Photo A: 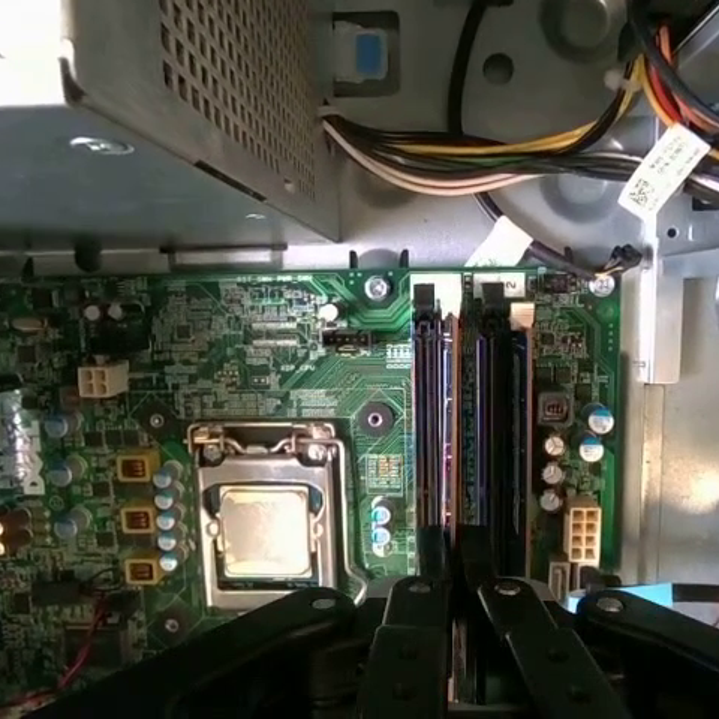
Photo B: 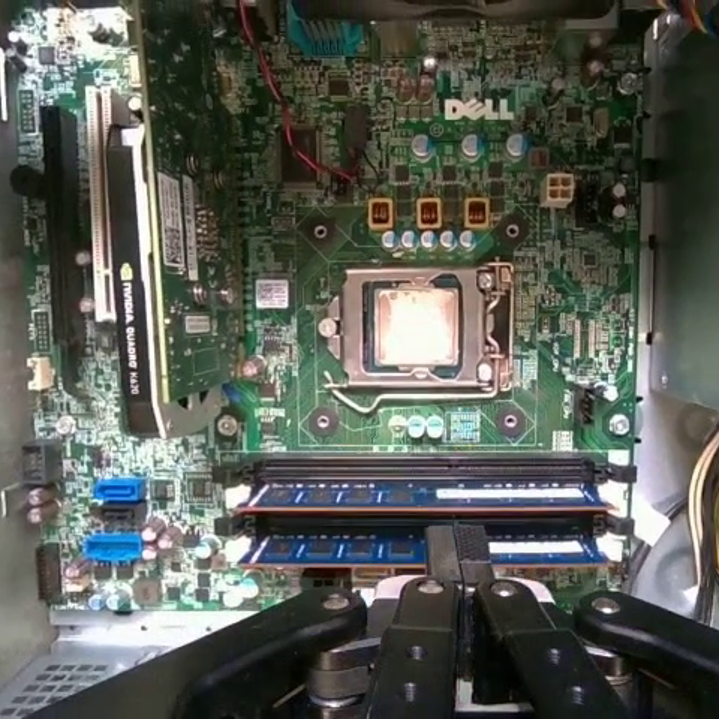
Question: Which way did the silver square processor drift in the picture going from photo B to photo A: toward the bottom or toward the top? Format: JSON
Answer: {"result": "toward the bottom"}

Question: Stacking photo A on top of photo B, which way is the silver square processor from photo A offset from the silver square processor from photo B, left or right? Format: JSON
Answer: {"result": "left"}

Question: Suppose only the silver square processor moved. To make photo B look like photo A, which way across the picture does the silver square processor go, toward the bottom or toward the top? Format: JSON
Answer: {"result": "toward the bottom"}

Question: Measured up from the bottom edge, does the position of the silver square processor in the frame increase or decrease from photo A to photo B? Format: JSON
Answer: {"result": "increase"}

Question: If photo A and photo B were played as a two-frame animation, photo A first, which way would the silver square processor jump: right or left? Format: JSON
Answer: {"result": "right"}

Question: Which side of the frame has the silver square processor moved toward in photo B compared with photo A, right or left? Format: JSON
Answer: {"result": "right"}

